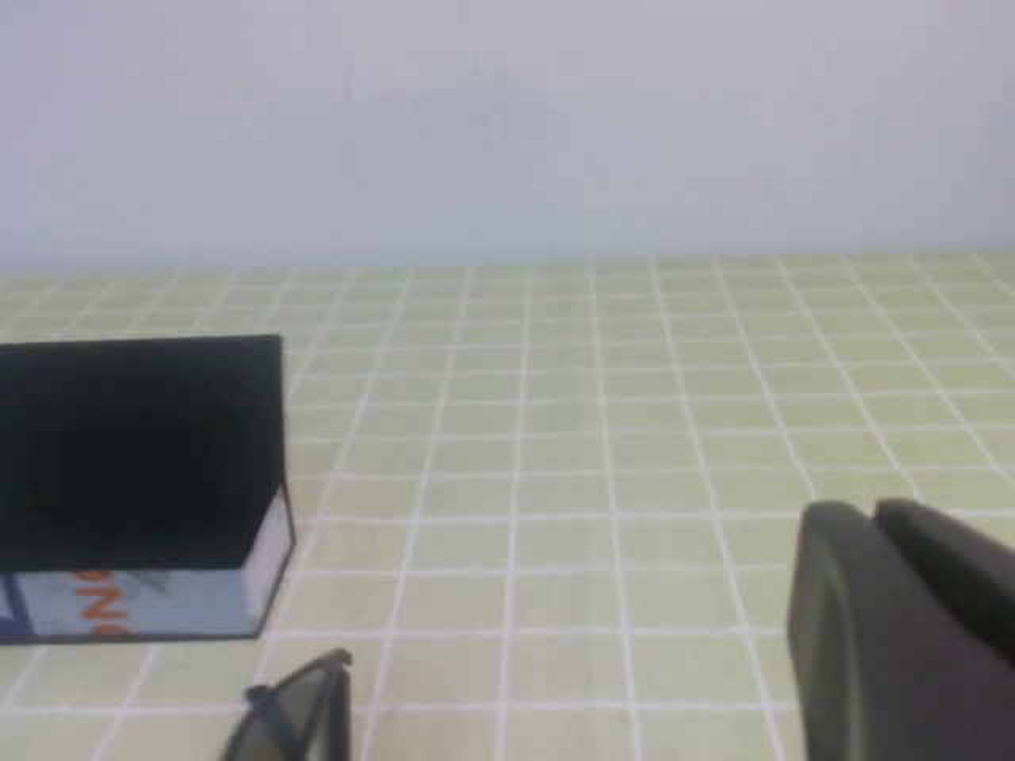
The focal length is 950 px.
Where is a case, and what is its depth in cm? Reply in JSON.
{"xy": [143, 460], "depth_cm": 42.9}
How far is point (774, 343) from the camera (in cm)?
61.3
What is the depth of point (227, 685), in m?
0.369
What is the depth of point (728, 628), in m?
0.383
